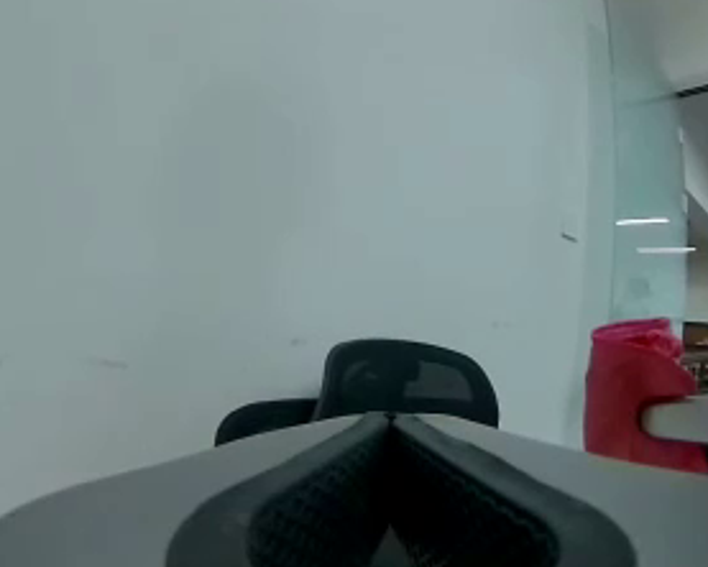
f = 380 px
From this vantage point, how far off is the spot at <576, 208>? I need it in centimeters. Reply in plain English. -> Seen from the camera, the spot at <576, 208> lies at a depth of 104.6 cm.
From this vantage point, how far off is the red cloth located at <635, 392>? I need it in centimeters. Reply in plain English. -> Seen from the camera, the red cloth located at <635, 392> lies at a depth of 21.5 cm.
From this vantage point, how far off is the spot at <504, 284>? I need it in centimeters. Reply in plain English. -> Seen from the camera, the spot at <504, 284> lies at a depth of 89.1 cm.
